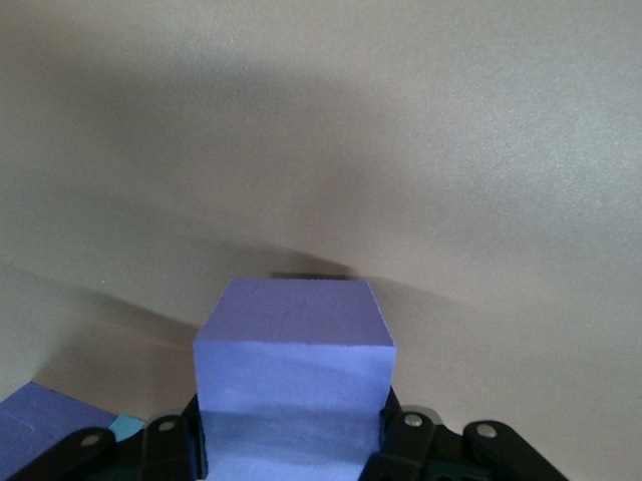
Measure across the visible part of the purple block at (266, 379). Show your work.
Physical size ≈ 5.8 cm
Opposite edges: (197, 379), (390, 379)
Apparent size = 390 - 197 = 193 px
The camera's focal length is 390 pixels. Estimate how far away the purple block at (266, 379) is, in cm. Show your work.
Distance from the camera = focal length × physical size / apparent size = 390 × 5.8 / 193 = 11.7 cm
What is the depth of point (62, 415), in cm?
22.1
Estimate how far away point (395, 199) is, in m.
0.172
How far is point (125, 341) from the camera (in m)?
0.215
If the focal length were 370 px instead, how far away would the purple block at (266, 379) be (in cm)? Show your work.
Distance from the camera = focal length × physical size / apparent size = 370 × 5.8 / 193 = 11.1 cm
